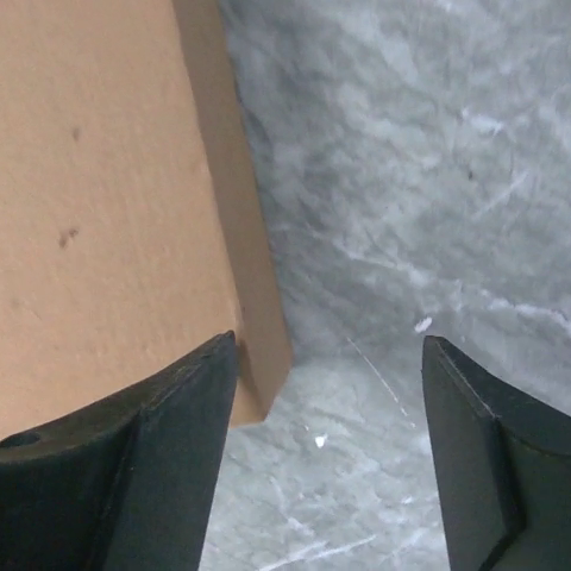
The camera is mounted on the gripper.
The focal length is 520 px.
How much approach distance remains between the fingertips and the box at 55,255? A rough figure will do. 2 centimetres
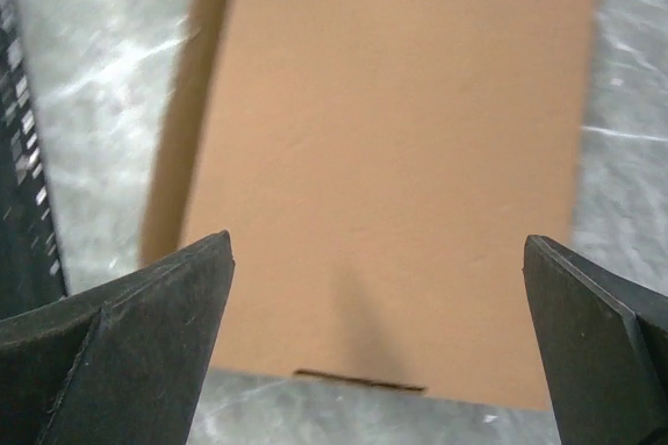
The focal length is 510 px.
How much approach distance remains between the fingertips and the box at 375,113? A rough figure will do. 10 centimetres
